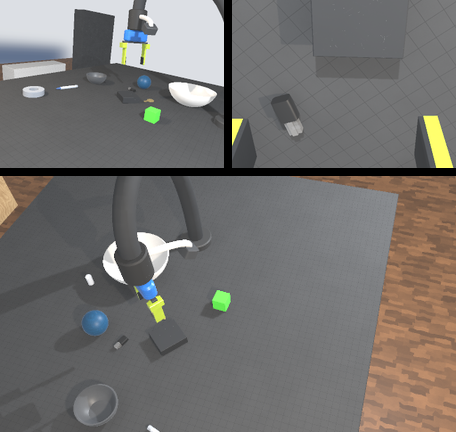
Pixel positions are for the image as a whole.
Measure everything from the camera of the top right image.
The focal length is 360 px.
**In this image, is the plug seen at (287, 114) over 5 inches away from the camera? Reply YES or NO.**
YES

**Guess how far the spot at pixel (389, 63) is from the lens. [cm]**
Approximately 28 centimetres

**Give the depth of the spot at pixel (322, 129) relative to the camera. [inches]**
Approximately 13 inches

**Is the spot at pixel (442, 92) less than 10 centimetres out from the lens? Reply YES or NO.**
NO

